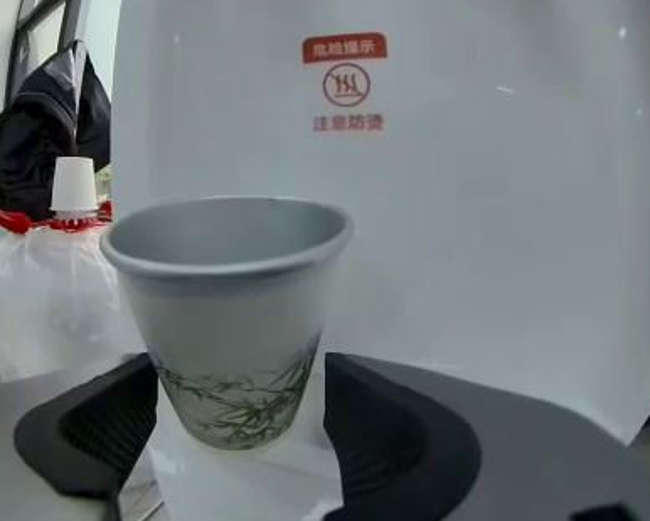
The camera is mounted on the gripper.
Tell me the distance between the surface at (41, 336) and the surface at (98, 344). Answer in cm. 7.2 centimetres.
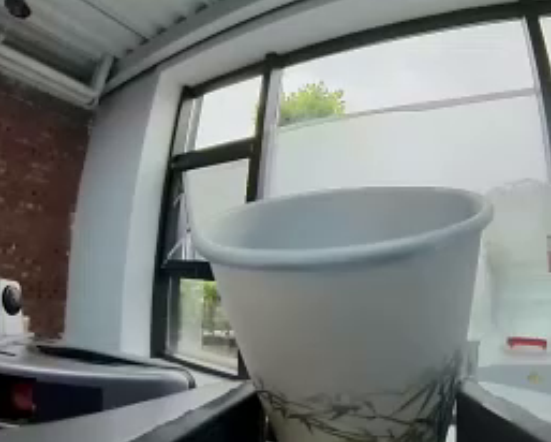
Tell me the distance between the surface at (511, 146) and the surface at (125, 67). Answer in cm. 304.7 centimetres.
